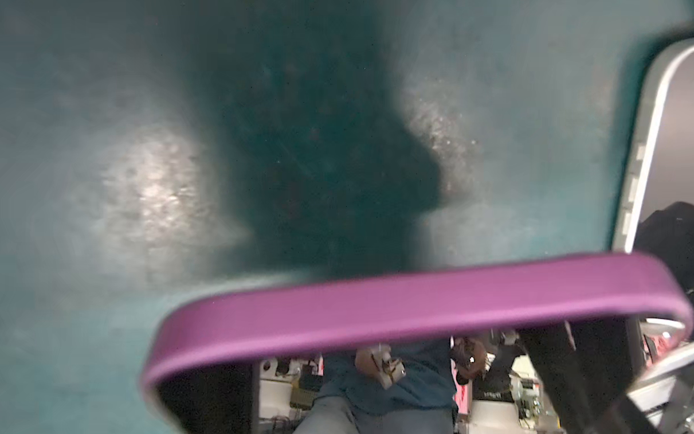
whats closer to the camera pixel (583,132) or pixel (683,347)

The nearer one is pixel (583,132).

What distance is pixel (475,81) from the camera at (inches)?

Depth: 4.1 inches.

what depth is pixel (517,33) at
(Unit: inches)

Roughly 3.9 inches from the viewpoint.

